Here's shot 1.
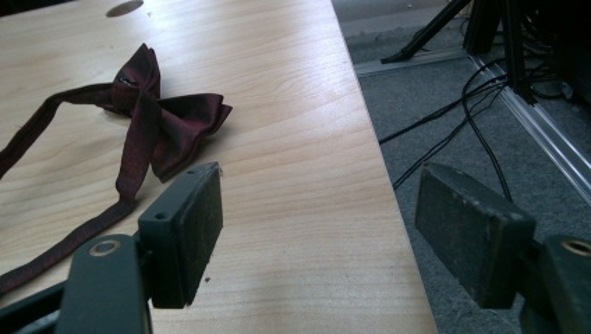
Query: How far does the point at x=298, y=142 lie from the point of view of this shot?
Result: 16.7 centimeters
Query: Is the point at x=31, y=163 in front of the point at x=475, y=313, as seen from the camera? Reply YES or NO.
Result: YES
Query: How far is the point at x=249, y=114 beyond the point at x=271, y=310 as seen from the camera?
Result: 7.9 centimeters
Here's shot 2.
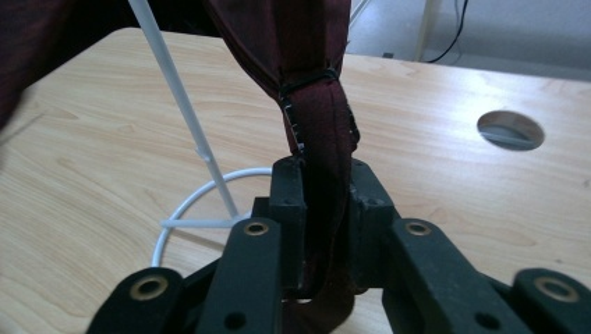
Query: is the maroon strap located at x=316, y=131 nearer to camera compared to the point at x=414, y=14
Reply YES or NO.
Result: YES
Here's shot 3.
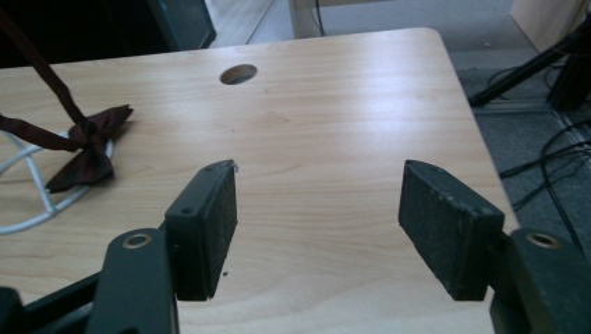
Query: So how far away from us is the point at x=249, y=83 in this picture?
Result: 37.0 centimeters
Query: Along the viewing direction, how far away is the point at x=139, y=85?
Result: 41.2 centimeters
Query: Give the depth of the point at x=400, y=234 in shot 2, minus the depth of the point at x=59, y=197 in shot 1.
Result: -10.7 centimeters
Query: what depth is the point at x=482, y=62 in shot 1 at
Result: 119.0 centimeters
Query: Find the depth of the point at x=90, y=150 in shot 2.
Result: 30.1 centimeters
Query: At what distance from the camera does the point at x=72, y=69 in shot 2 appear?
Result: 41.8 centimeters
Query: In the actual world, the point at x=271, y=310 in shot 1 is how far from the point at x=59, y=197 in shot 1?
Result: 14.9 centimeters
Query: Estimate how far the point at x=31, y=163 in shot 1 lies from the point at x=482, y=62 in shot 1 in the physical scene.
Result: 140.9 centimeters
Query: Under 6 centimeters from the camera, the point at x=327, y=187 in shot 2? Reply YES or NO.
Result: NO
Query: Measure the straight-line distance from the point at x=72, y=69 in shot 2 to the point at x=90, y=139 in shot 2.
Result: 17.9 centimeters
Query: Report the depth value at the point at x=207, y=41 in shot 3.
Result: 201.1 centimeters
